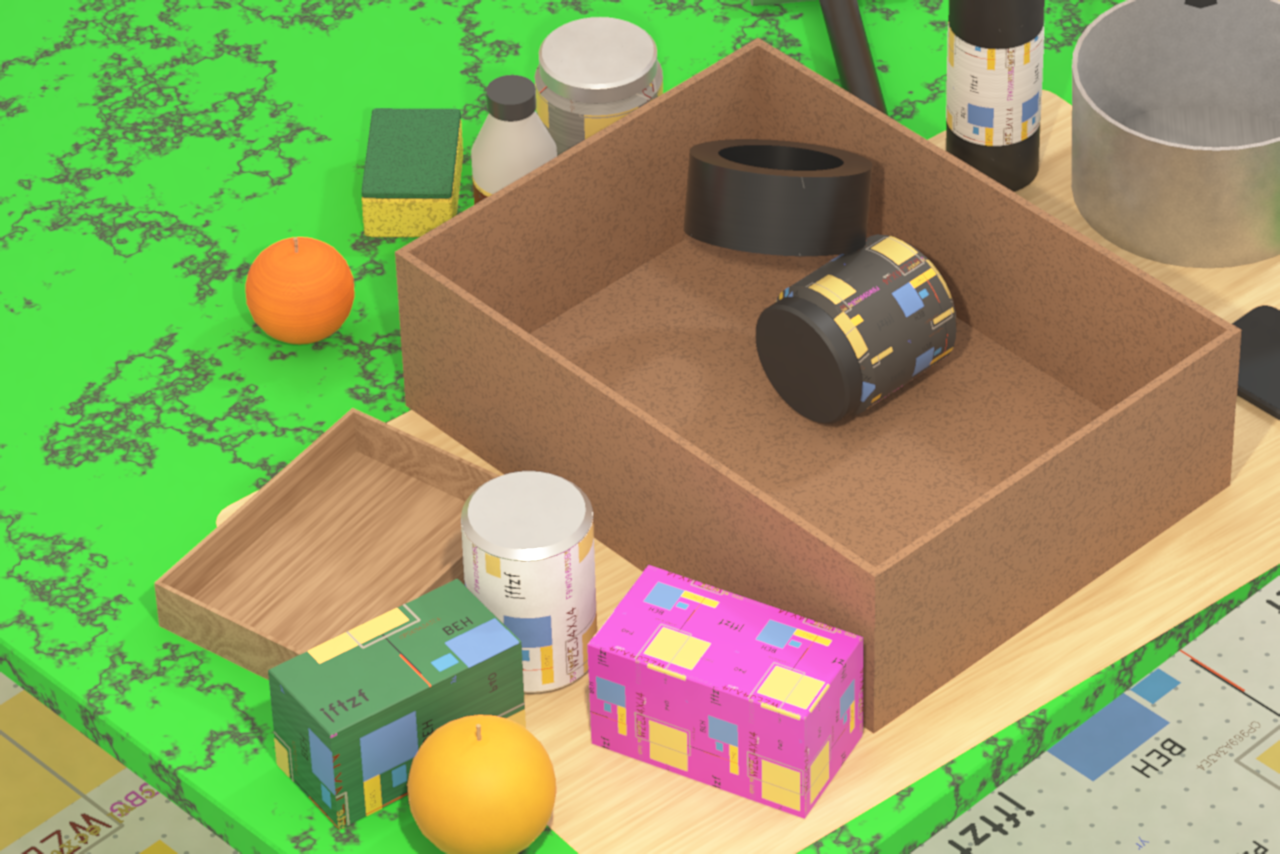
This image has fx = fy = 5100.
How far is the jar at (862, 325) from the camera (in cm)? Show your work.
True size ≈ 12.1 cm
Opposite edges: (771, 383), (941, 277)
Size in pixels = sqrt((941 - 771)^2 + (383 - 277)^2) = 200 px
Depth = focal length * true size / size in pixels = 5100 * 12.1 / 200 = 308.6 cm
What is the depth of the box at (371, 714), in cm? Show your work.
True size ≈ 15.4 cm
Opposite edges: (277, 762), (520, 641)
Size in pixels = sqrt((520 - 277)^2 + (762 - 641)^2) = 271 px
Depth = focal length * true size / size in pixels = 5100 * 15.4 / 271 = 289.8 cm
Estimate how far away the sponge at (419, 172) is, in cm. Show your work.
True size ≈ 6.1 cm
Opposite edges: (364, 172), (460, 172)
Size in pixels = 460 - 364 = 96 px
Depth = focal length * true size / size in pixels = 5100 * 6.1 / 96 = 324.1 cm
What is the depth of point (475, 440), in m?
3.055
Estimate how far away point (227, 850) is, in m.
3.779
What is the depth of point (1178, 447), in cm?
296.2
